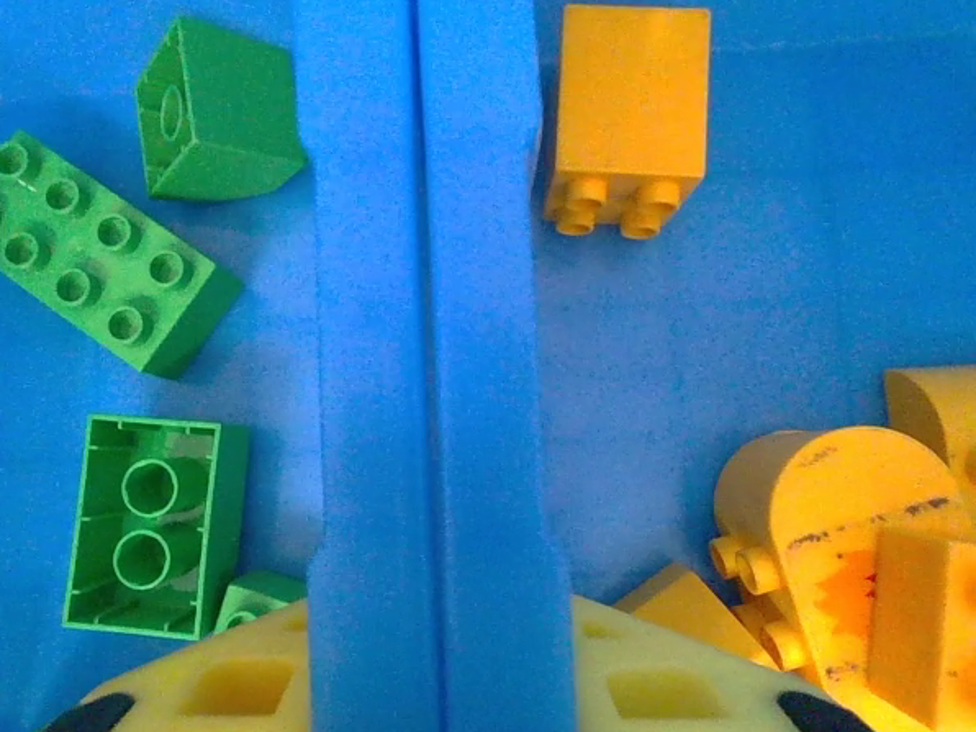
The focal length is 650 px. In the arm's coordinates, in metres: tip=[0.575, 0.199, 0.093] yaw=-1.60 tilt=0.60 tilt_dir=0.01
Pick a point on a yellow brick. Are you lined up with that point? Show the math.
Yellow brick: at (629, 113)
Going straight down, the gripper lands at: (454, 628)
Error right in the image ~ 0.038 m
Error up in the image ~ 0.097 m
Image right, in the arm's axes = (cos(yaw), sin(yaw)) = (cos(-1.60), sin(-1.60)) = (-0.029, -1.000)
Image up, in the arm's axes = (-sin(yaw), cos(yaw)) = (1.000, -0.029)
Move = error right * image right + error up * image up = 0.038 * (-0.029, -1.000) + 0.097 * (1.000, -0.029) = (0.096, -0.041) m
Target = tip + move = (0.575, 0.199) + (0.096, -0.041) = (0.671, 0.158) m
Distance to move = sqrt(0.096**2 + (-0.041)**2) = 0.104 m
Lined up (within 0.02 m)? 0.104 >= 0.02, so no
